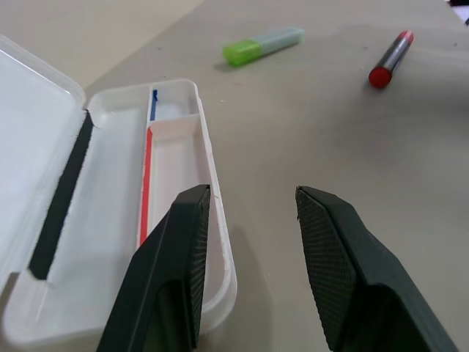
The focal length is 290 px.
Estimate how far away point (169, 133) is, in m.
0.197
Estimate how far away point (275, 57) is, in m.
0.301
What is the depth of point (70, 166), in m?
0.171
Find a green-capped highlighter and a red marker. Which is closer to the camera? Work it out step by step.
Green-capped highlighter: at (239, 53), depth ≈ 27.5 cm
Red marker: at (379, 76), depth ≈ 24.3 cm
Depths: 24.3 < 27.5
Closer: red marker
